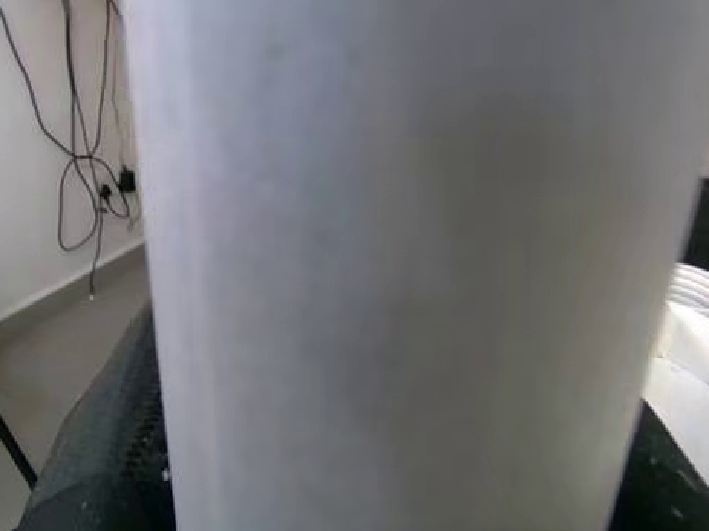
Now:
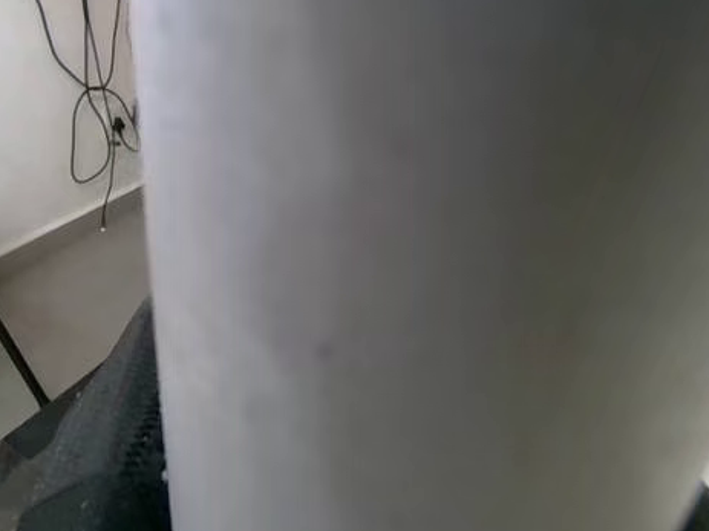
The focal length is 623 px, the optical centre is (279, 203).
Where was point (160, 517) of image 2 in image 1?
on the gripper
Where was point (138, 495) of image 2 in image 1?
on the gripper
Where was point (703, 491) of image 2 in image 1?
on the gripper
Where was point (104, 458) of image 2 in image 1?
on the gripper
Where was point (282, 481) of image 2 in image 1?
out of view
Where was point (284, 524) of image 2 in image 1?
out of view
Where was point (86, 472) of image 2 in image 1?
on the gripper
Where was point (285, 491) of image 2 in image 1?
out of view
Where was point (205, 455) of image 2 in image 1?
out of view
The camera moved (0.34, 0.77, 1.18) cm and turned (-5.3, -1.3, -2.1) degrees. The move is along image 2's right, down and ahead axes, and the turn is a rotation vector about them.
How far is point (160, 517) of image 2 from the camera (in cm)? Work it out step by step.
In image 1: it moves with the camera, so can't triangulate
Depth ≈ 6.4 cm
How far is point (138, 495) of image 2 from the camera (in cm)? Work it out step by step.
In image 1: it moves with the camera, so can't triangulate
Depth ≈ 6.3 cm
